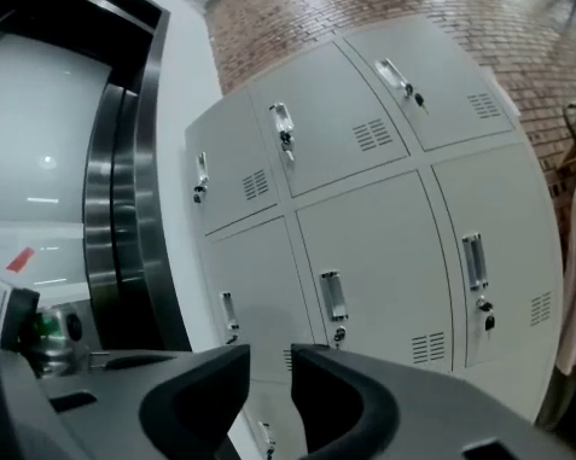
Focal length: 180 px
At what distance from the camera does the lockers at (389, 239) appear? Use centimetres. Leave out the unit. 33.3
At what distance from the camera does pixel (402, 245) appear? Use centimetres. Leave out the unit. 32.4
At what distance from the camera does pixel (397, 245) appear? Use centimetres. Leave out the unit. 32.7
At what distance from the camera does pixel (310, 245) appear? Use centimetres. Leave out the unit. 38.2
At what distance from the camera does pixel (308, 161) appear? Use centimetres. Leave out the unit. 39.0
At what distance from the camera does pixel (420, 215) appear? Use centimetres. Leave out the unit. 31.4
